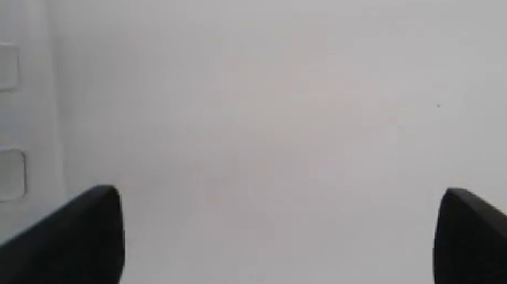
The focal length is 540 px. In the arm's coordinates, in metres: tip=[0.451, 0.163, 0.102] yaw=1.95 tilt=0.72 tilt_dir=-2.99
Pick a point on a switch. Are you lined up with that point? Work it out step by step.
Switch: at (4, 166)
Going straight down, the gripper lands at: (216, 274)
Offset right in the picture: about -0.082 m
Offset up in the picture: about 0.035 m
Picture right, in the arm's axes = (cos(yaw), sin(yaw)) = (cos(1.95), sin(1.95)) = (-0.370, 0.929)
Picture up, in the arm's axes = (-sin(yaw), cos(yaw)) = (-0.929, -0.370)
Move = offset right * picture right + offset up * picture up = -0.082 * (-0.370, 0.929) + 0.035 * (-0.929, -0.370) = (-0.002, -0.089) m
Target = tip + move = (0.451, 0.163) + (-0.002, -0.089) = (0.449, 0.074) m
Distance to move = sqrt((-0.002)^2 + (-0.089)^2) = 0.089 m
Lined up (within 0.02 m)? 0.089 >= 0.02, so no
